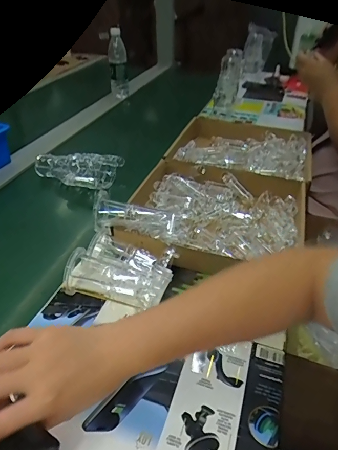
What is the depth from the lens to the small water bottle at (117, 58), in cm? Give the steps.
Edges: (115, 26), (119, 99)
Actual size across the view ≈ 27.1 cm
Size in pixels = √((119 − 115)² + (99 − 26)²) = 73 px
Focal length ≈ 350 px
Depth = focal length × actual size / size in pixels = 350 × 27.1 / 73 = 129.9 cm
